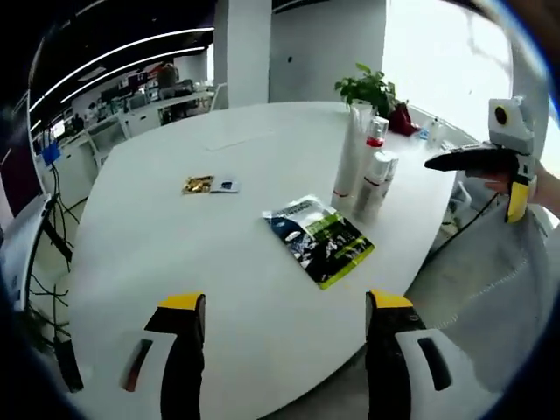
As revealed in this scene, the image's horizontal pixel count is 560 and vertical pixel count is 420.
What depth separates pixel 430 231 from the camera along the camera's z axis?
29.7cm

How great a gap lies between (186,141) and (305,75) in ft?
9.505

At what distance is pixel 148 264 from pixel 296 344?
0.238 meters

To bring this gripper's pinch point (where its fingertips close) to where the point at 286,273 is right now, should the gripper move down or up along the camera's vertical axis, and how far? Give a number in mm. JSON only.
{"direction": "down", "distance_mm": 33}

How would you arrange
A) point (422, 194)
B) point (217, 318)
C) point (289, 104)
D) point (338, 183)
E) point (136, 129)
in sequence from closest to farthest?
point (217, 318), point (338, 183), point (422, 194), point (289, 104), point (136, 129)

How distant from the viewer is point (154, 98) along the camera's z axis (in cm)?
260.4

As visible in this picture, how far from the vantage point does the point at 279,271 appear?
23.6 cm

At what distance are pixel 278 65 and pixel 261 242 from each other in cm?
371.6

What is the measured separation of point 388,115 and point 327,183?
80.9 cm

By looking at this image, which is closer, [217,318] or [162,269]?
[217,318]

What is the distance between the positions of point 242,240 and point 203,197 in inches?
5.57

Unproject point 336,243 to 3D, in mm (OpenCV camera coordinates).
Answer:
(79, 51, 269)

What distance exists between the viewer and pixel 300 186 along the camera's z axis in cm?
38.1

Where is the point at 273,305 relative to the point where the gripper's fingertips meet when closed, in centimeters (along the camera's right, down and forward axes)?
(-1.0, 6.4, 7.6)

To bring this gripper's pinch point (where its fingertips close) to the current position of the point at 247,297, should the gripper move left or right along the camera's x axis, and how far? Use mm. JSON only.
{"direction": "left", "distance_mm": 43}

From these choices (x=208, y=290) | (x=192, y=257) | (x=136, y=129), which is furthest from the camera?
(x=136, y=129)

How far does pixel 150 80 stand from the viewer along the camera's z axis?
8.164ft

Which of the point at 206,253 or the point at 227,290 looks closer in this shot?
the point at 227,290

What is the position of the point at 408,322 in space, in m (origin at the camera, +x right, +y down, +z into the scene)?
(0.062, 0.056, 0.064)

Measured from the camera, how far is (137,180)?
0.390 m

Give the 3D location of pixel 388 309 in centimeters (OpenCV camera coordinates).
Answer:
(5.8, 5.5, 8.0)

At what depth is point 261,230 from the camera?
0.288 m

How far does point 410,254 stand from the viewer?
25.8cm

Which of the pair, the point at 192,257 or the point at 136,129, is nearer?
the point at 192,257

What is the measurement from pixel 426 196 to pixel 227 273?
50.0cm

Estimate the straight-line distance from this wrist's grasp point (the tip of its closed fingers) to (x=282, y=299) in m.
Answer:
0.101

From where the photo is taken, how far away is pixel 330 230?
0.945ft
